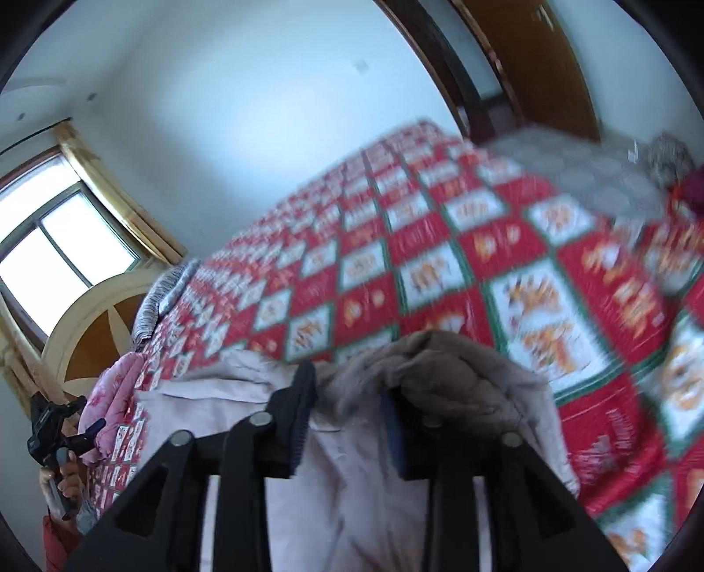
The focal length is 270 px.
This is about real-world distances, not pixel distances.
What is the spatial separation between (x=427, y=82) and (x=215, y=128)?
1.66m

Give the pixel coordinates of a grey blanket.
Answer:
(455,381)

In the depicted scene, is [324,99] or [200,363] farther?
[324,99]

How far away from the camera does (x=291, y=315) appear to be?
44.2 centimetres

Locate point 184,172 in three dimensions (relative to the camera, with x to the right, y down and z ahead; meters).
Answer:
(-1.348, -1.105, 1.833)

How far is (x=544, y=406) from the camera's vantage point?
0.12 metres

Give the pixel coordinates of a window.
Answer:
[57, 247]

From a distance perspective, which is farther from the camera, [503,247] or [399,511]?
[503,247]

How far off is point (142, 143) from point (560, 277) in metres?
2.76

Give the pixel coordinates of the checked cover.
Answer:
(440, 247)

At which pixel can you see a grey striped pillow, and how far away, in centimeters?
(150, 306), 122.4 centimeters

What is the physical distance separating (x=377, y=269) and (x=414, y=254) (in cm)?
5.9

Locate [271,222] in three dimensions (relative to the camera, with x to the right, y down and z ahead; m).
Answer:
(-0.280, -0.313, 1.012)

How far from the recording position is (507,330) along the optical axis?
0.679 ft

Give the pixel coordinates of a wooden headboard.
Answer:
(93, 335)

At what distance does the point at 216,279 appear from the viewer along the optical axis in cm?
94.8

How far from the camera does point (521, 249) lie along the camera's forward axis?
0.816 ft

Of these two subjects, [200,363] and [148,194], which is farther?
[148,194]

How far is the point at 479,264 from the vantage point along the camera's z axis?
0.899 feet

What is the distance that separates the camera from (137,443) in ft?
1.64

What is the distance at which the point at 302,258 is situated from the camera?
57.0 cm

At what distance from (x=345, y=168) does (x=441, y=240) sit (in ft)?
2.41
